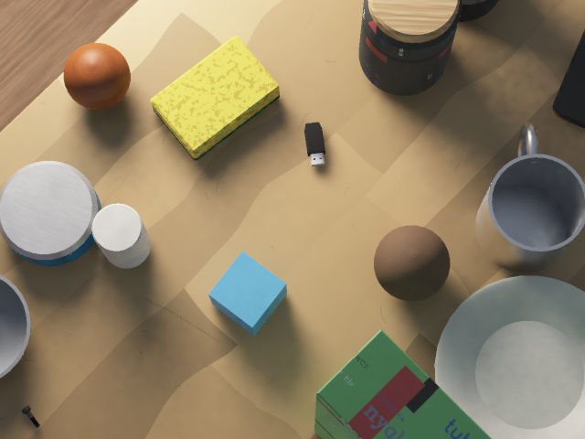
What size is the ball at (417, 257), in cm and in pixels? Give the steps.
Physical size ≈ 6.2 cm
Endpoints: (385, 290), (438, 236)
Apparent size = √((438 − 385)² + (290 − 236)²) = 76 px
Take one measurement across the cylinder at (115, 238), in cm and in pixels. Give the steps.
Physical size ≈ 3.9 cm
Endpoints: (99, 247), (143, 225)
Apparent size = √((143 − 99)² + (247 − 225)²) = 49 px
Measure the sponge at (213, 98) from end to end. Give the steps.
Physical size ≈ 9.6 cm
Endpoints: (171, 131), (260, 63)
Apparent size = √((260 − 171)² + (131 − 63)²) = 112 px
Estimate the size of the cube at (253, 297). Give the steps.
Physical size ≈ 5.0 cm
Endpoints: (224, 275), (272, 311)
Apparent size = √((272 − 224)² + (311 − 275)²) = 60 px
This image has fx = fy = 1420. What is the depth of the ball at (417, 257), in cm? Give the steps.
Distance from the camera = focal length × physical size / apparent size = 1420 × 6.2 / 76 = 115.8 cm
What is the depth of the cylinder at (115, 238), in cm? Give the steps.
Distance from the camera = focal length × physical size / apparent size = 1420 × 3.9 / 49 = 113.0 cm
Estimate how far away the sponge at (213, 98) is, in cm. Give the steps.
Distance from the camera = focal length × physical size / apparent size = 1420 × 9.6 / 112 = 121.7 cm
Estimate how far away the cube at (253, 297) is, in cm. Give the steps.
Distance from the camera = focal length × physical size / apparent size = 1420 × 5.0 / 60 = 118.3 cm
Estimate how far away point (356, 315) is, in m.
1.19
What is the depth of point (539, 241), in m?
1.20
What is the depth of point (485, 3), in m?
1.22
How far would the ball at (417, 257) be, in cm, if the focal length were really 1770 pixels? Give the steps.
Distance from the camera = focal length × physical size / apparent size = 1770 × 6.2 / 76 = 144.4 cm
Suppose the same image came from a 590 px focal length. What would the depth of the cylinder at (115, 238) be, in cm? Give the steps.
Distance from the camera = focal length × physical size / apparent size = 590 × 3.9 / 49 = 47.0 cm
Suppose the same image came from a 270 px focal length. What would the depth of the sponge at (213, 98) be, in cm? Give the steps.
Distance from the camera = focal length × physical size / apparent size = 270 × 9.6 / 112 = 23.1 cm
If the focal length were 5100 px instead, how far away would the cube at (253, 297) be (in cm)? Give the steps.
Distance from the camera = focal length × physical size / apparent size = 5100 × 5.0 / 60 = 425.0 cm
